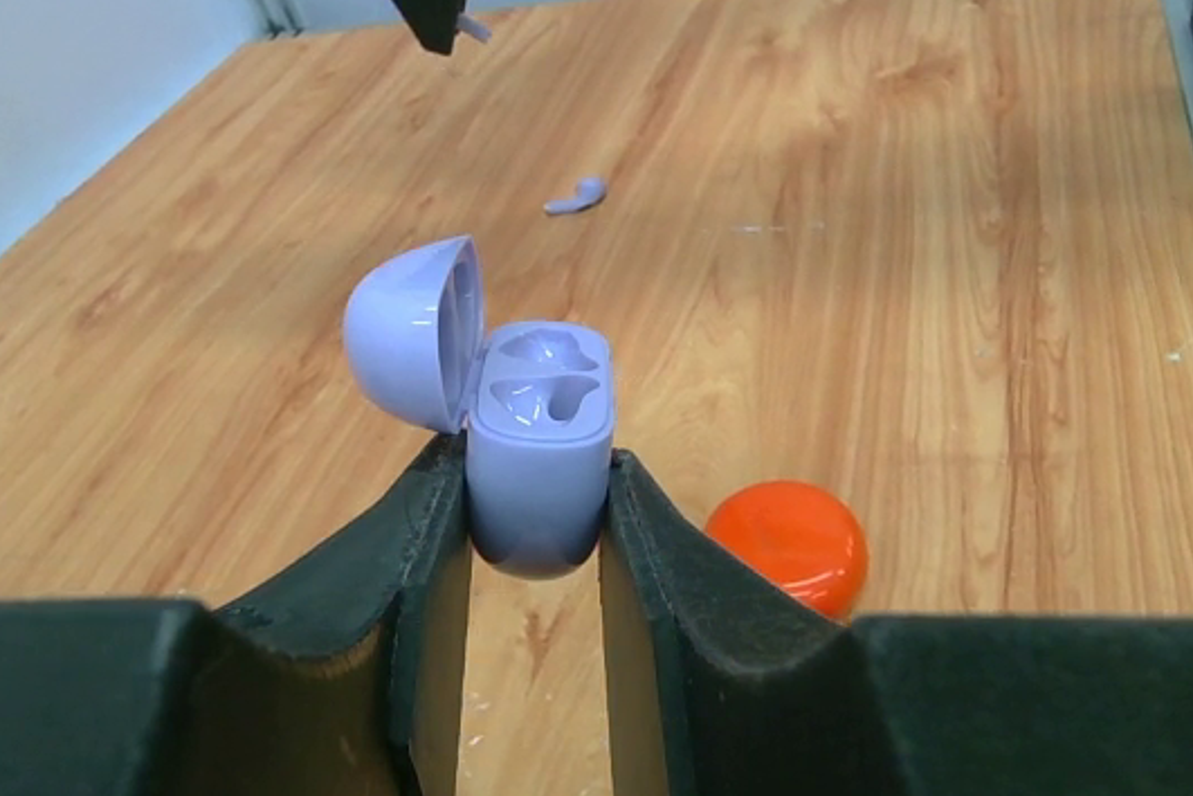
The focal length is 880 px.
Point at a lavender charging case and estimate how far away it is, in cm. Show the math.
Location: (531, 385)
Opposite edges: (403, 254), (598, 523)
Apparent span = √((598 − 403)² + (523 − 254)²) = 332 px
Actual span ≈ 4.7 cm
Depth = focal length × actual span / apparent span = 880 × 4.7 / 332 = 12.5 cm
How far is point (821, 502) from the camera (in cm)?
26.7
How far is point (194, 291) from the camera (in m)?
0.507
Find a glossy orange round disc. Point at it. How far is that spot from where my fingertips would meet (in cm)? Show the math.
Where the fingertips would meet: pixel (537, 457), depth ≈ 14.9 cm
Glossy orange round disc: pixel (785, 529), depth ≈ 26.2 cm
Forward = object depth − fingertip depth = 26.2 − 14.9 = 11.3 cm
Right of the fingertips ≈ 7.4 cm
Down from the fingertips ≈ 3.6 cm
Distance = √(forward² + right² + down²) = √(11.3² + 7.4² + 3.6²) = 14.0 cm
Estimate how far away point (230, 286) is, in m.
0.498
